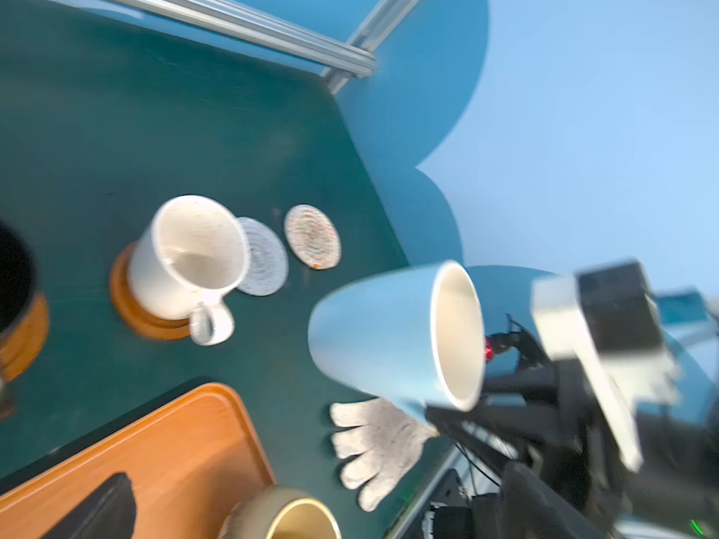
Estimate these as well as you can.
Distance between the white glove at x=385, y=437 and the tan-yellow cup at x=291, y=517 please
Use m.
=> around 0.222 m
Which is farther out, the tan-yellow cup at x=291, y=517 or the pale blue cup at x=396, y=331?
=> the tan-yellow cup
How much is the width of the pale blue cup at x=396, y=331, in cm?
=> around 12.0 cm
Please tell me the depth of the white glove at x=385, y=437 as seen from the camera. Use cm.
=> around 51.6 cm
